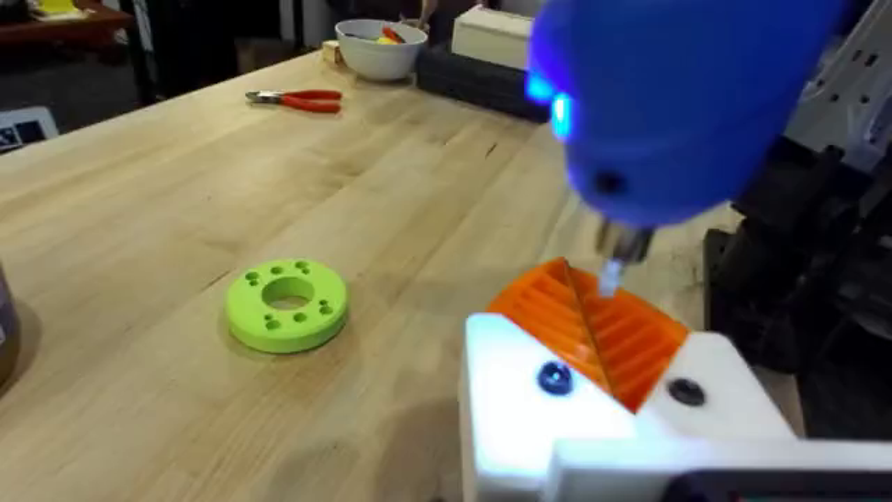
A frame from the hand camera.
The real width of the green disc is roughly 8.5 centimetres.
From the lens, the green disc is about 35.9 centimetres away.
